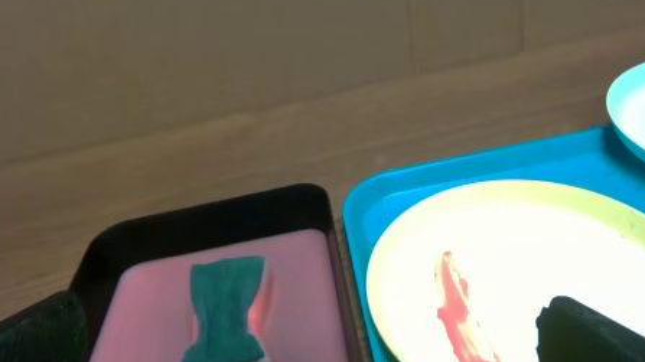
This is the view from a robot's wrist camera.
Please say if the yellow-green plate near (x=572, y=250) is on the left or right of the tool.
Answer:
Right!
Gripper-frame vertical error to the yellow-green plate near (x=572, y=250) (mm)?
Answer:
Move 120 millimetres down.
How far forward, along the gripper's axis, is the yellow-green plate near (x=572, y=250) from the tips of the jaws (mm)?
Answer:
That'd be 175 millimetres.
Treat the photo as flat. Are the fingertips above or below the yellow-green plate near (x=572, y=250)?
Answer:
In the photo, the fingertips are below the yellow-green plate near (x=572, y=250).
